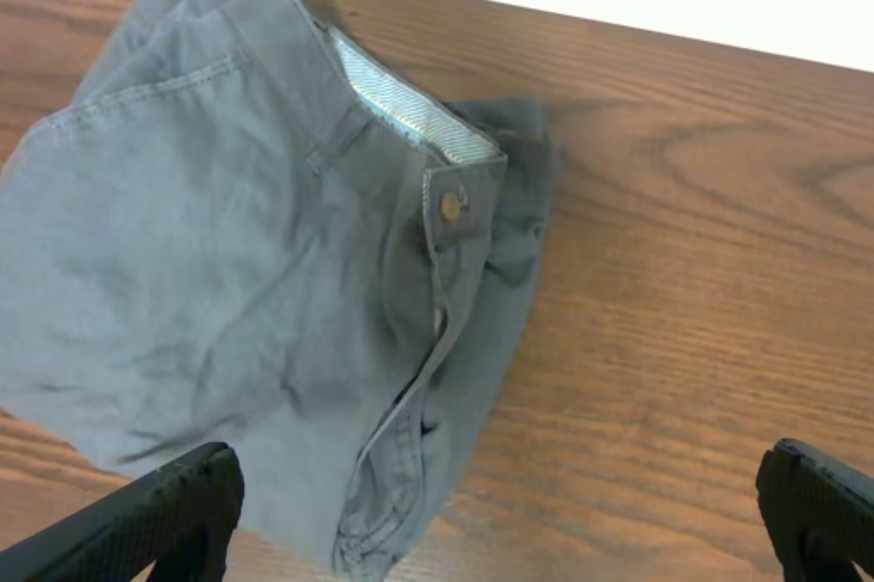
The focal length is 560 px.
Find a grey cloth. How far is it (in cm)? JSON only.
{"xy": [246, 250], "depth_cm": 28.3}
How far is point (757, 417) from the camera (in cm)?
32.8
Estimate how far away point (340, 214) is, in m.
0.309
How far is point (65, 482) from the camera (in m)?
0.279
